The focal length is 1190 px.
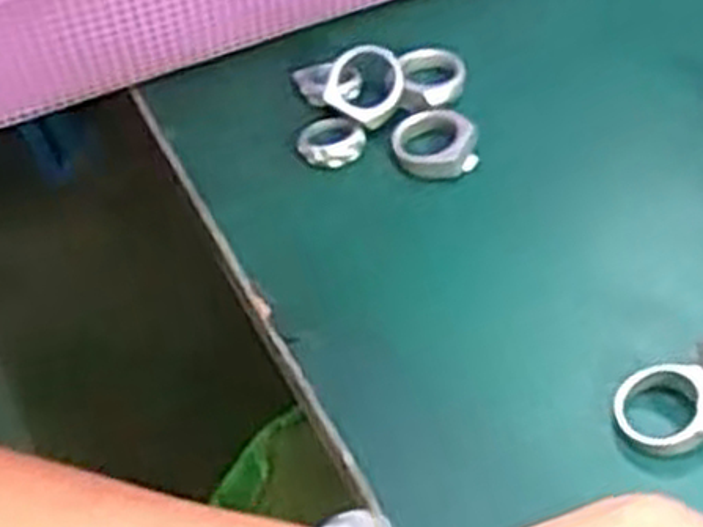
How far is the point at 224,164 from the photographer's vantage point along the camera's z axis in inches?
16.55

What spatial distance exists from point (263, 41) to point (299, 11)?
1.8 cm

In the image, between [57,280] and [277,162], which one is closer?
[277,162]

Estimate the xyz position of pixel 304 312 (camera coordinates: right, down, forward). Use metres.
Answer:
(-0.015, 0.015, 0.375)

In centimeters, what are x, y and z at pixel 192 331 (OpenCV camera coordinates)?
(-19.0, 8.1, 144.5)

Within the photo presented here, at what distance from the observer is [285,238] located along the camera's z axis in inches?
15.58

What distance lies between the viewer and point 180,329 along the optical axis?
56.86 inches

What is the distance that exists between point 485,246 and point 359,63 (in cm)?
9.1

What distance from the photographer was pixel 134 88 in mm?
442

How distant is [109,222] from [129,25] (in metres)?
0.997

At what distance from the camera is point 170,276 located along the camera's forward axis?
1416 mm

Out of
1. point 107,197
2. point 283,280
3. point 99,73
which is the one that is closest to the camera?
point 283,280

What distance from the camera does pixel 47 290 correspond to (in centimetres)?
140.5

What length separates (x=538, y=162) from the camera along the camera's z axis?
0.404m

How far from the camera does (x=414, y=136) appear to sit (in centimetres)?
41.2

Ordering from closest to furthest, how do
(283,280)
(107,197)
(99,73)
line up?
(283,280) → (99,73) → (107,197)

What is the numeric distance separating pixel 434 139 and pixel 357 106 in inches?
1.21

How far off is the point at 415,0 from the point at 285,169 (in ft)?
0.328

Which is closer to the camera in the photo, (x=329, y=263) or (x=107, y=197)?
(x=329, y=263)

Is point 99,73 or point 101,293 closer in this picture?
point 99,73

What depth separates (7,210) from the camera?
1.359m

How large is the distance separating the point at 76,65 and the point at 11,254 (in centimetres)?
101.9

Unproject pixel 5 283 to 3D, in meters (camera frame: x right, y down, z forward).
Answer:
(-0.397, 0.023, 1.396)
